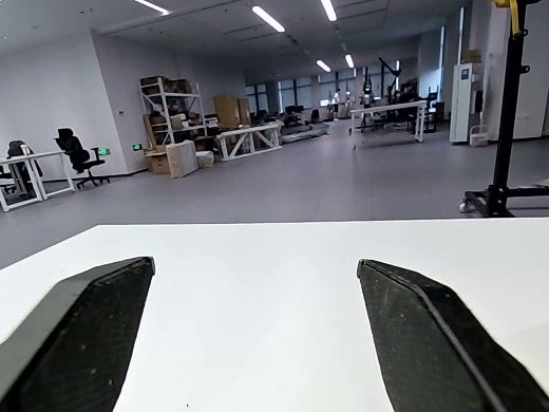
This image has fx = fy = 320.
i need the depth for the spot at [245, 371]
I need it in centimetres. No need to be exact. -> About 19 cm.
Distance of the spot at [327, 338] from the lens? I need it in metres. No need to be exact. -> About 0.21 m from the camera.
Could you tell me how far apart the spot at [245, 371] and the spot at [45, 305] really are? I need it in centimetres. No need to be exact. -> About 16 cm, straight-line.
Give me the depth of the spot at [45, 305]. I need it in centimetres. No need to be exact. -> 6 cm, roughly.
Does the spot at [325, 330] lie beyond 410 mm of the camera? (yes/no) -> no
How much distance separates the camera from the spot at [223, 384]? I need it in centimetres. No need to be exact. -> It's roughly 19 cm from the lens.
